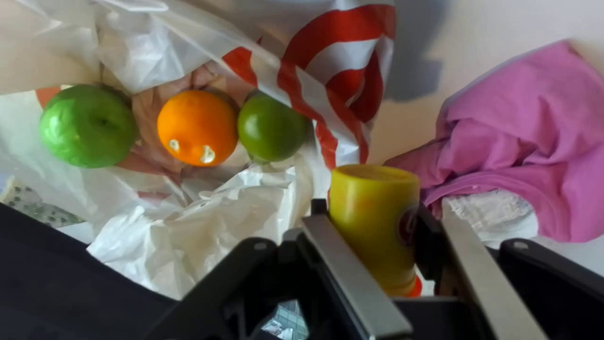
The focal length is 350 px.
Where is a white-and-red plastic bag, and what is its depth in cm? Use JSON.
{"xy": [305, 50], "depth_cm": 27.6}
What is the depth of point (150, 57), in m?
0.284
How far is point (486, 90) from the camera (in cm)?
30.3
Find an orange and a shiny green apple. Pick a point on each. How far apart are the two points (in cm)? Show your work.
Orange: pixel (198, 117), depth: about 30.6 cm
Shiny green apple: pixel (88, 131), depth: about 30.5 cm
Difference across the image: about 9.7 cm
Depth difference = 30.6 - 30.5 = 0.1 cm
Total distance = sqrt(difference across the image^2 + depth difference^2) = sqrt(9.7^2 + 0.1^2) = 9.7 cm
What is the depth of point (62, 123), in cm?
29.3
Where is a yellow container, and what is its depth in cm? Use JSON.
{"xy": [374, 191], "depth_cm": 13.1}
